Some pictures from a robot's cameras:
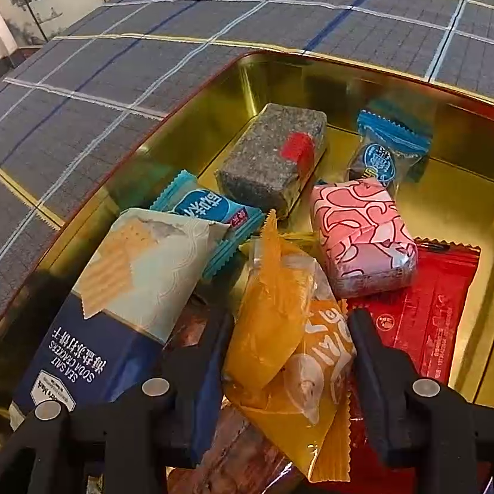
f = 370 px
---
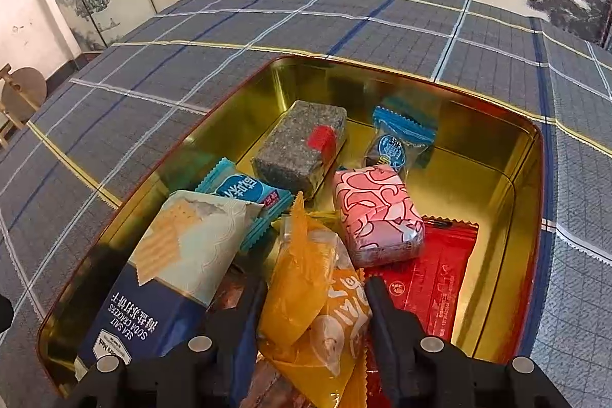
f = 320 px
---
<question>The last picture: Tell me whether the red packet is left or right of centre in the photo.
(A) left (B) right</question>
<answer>(B) right</answer>
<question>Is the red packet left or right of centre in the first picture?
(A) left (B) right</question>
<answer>(B) right</answer>
